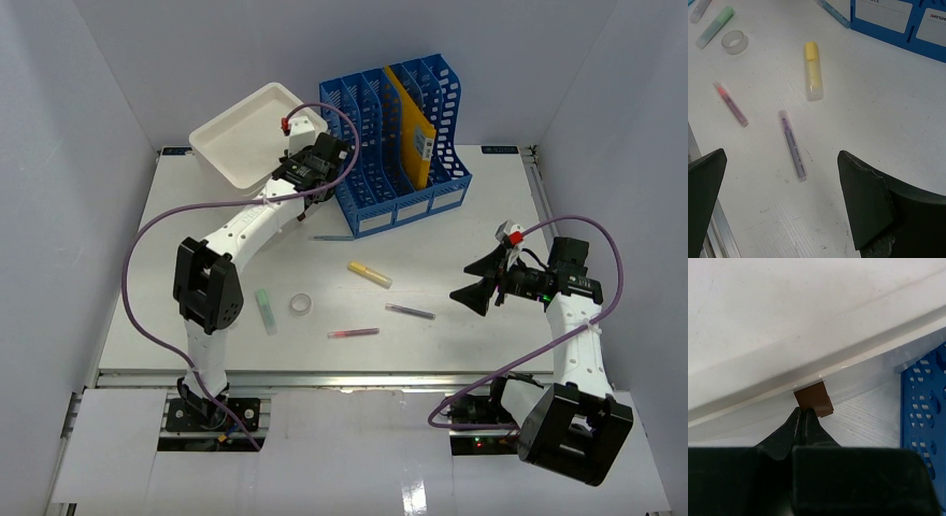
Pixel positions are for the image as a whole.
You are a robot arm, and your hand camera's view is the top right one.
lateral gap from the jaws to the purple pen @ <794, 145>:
Right 1.1 centimeters
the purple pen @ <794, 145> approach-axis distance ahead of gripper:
10.5 centimeters
